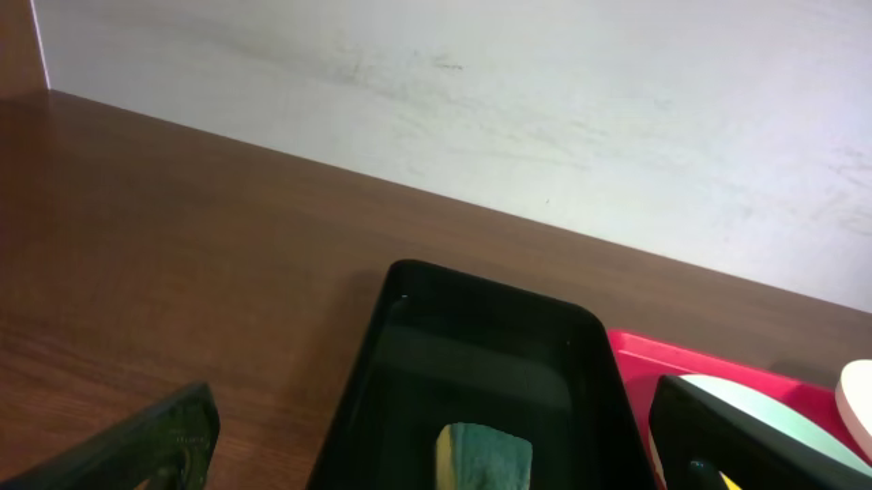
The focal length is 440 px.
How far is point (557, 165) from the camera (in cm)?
59.1
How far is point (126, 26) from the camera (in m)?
0.541
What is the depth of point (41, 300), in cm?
29.8
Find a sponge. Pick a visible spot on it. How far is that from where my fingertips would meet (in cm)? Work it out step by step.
Where the fingertips would meet: pixel (432, 402), depth ~ 9.5 cm
Sponge: pixel (480, 456), depth ~ 24.7 cm
Forward = object depth - fingertip depth = 24.7 - 9.5 = 15.2 cm
Right of the fingertips ~ 2.5 cm
Down from the fingertips ~ 8.5 cm
Distance = sqrt(forward**2 + right**2 + down**2) = sqrt(15.2**2 + 2.5**2 + 8.5**2) = 17.6 cm
